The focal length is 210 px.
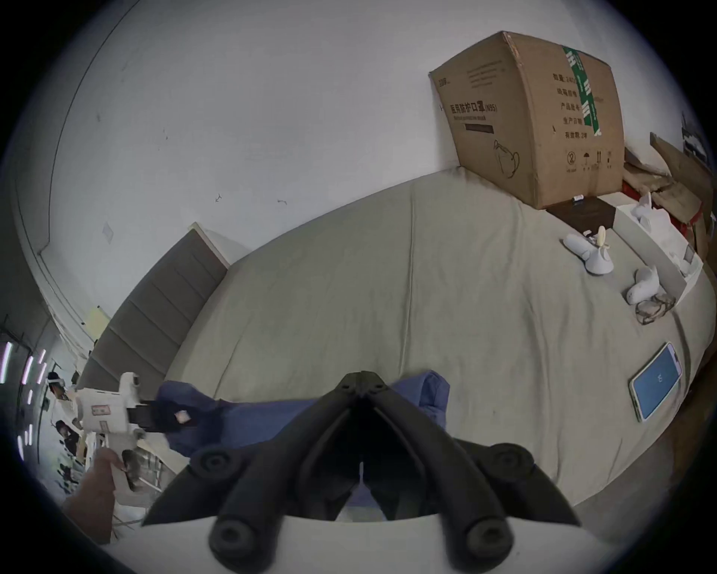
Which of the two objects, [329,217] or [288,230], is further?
[288,230]

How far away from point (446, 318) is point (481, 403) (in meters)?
0.15

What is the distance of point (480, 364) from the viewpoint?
259 mm

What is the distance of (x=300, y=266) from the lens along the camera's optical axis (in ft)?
2.35

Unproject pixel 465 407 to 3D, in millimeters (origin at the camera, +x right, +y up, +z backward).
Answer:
(141, -158, -227)

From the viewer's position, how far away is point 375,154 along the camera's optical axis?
879mm

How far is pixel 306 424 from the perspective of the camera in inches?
2.60

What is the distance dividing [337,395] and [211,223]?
1.41 meters

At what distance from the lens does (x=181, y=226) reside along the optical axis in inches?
41.65

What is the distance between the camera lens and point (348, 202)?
104.4cm

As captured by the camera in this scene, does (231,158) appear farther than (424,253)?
Yes

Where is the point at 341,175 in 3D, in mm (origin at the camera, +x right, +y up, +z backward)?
(-83, 549, -949)

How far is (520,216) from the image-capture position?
43.5 centimetres

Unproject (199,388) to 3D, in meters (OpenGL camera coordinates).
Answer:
(-0.476, -0.304, -0.471)

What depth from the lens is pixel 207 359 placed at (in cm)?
56.1

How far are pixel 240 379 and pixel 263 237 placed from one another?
936 mm

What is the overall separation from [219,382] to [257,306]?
27.6cm

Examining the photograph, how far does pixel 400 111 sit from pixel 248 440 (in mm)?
1227

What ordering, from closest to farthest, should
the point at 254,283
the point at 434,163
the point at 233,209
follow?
the point at 254,283 < the point at 434,163 < the point at 233,209

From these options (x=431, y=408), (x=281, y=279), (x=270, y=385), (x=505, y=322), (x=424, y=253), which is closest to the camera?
(x=431, y=408)

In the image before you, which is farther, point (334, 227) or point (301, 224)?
point (301, 224)

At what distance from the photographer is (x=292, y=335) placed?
47.2 cm

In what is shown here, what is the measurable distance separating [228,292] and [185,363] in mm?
387
